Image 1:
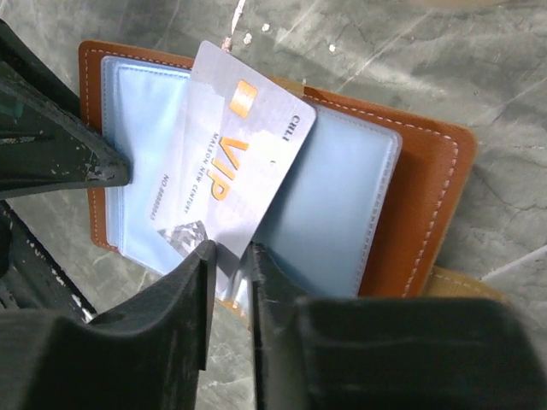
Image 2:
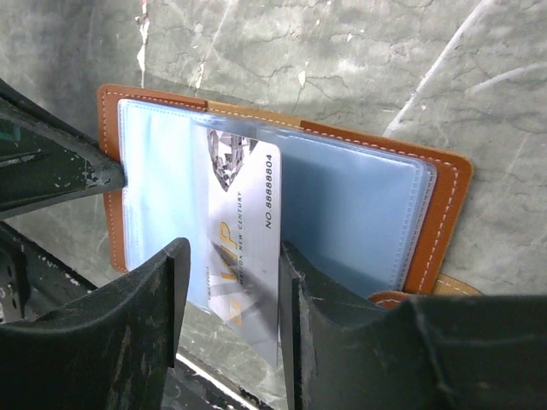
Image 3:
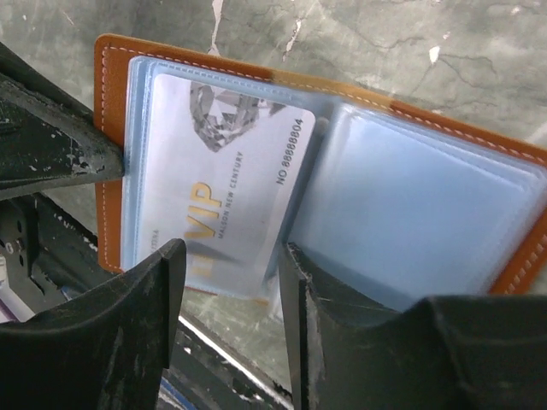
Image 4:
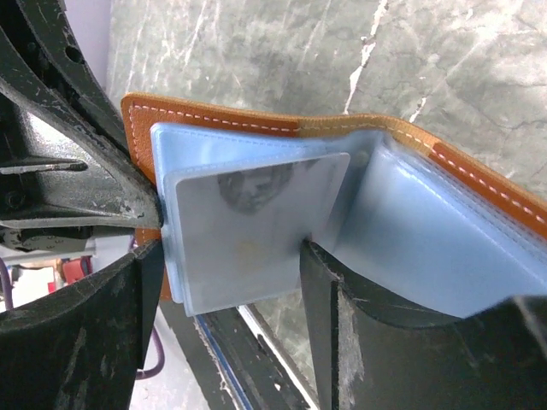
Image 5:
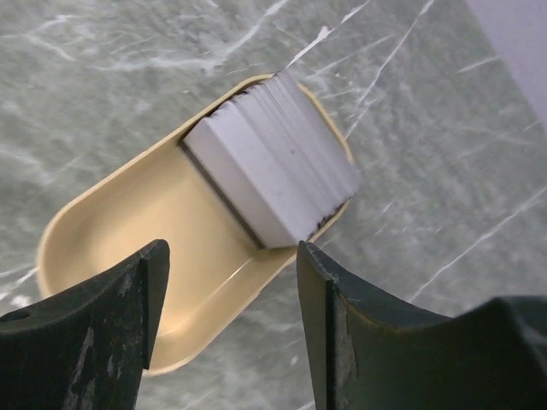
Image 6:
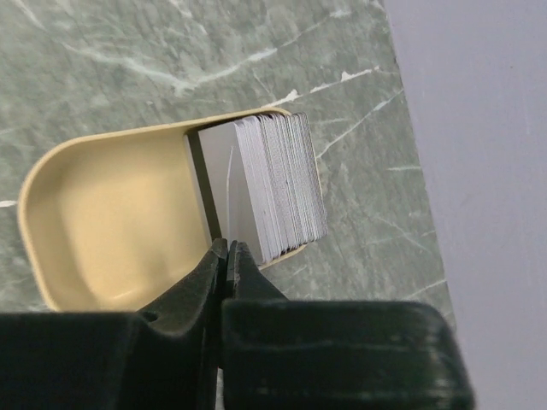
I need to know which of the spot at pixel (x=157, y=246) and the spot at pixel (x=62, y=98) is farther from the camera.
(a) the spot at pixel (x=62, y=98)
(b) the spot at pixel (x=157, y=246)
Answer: b
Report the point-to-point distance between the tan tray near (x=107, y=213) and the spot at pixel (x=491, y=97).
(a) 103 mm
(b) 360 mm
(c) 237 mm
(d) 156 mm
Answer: b
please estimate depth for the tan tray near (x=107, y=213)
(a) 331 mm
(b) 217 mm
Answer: b
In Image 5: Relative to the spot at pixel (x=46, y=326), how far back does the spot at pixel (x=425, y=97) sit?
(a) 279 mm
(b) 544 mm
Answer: a
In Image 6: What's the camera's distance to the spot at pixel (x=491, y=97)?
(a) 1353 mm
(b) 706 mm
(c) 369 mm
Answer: c
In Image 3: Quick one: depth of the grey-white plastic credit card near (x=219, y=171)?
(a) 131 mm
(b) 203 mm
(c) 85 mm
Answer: a
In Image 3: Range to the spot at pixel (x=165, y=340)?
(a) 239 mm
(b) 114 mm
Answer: b
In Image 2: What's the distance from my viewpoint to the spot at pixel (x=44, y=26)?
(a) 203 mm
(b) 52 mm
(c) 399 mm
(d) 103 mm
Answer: a
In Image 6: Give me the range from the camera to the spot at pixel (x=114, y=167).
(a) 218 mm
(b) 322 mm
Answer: a
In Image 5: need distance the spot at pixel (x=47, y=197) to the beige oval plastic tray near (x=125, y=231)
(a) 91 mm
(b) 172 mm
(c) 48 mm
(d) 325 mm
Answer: c
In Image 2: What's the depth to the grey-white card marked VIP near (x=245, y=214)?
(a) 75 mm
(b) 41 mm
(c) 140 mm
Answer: c
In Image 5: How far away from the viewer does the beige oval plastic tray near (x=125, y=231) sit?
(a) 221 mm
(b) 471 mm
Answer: a
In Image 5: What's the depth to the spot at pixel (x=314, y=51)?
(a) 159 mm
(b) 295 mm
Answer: b
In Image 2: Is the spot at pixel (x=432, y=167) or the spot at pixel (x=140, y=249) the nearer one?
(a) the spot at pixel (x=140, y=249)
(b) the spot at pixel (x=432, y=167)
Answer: b
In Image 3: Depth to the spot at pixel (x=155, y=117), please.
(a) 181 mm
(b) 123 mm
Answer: b
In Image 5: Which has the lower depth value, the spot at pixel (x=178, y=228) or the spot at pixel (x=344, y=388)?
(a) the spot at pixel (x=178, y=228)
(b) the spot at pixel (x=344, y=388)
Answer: b
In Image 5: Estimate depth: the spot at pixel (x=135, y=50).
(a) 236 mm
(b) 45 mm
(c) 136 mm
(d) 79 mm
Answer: a
